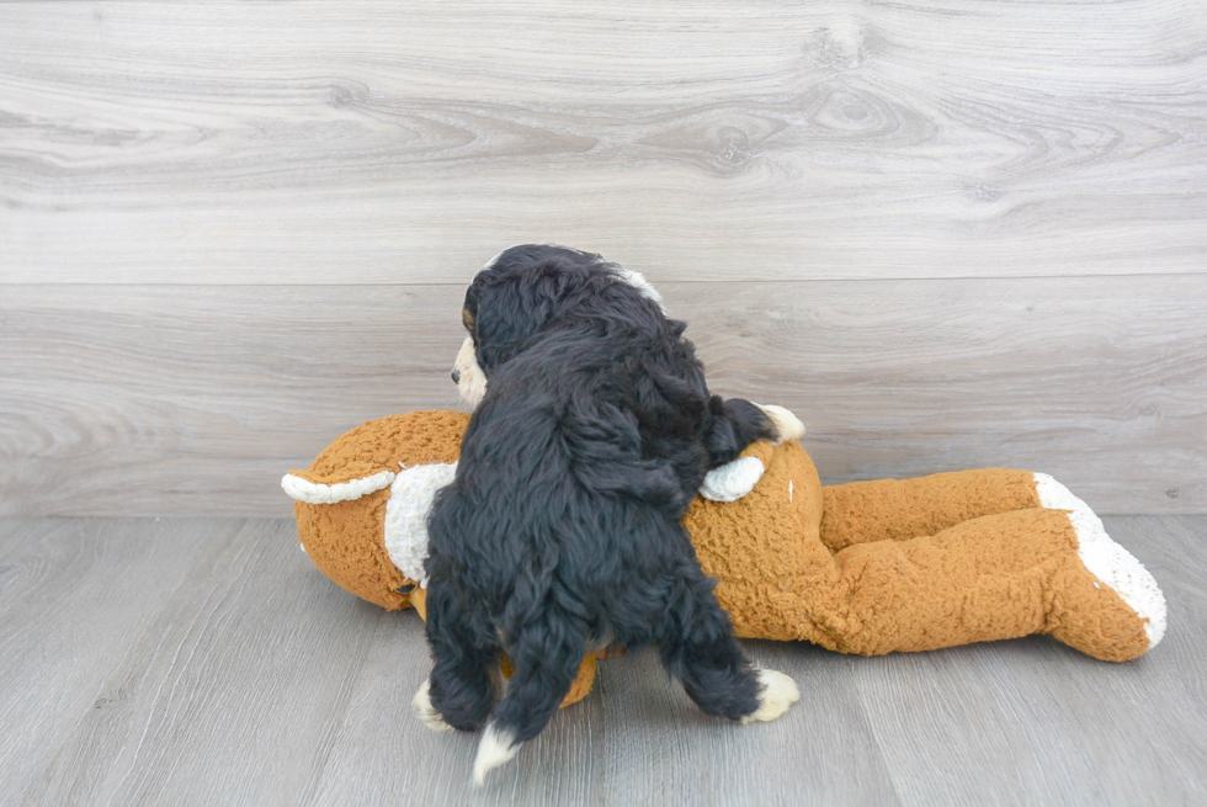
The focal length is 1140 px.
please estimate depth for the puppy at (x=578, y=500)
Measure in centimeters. About 67.8 cm
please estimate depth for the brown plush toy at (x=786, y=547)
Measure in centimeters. About 77.7 cm
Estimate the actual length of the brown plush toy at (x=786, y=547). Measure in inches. About 23.7 in
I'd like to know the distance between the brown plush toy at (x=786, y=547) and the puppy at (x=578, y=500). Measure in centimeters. About 17.6 cm
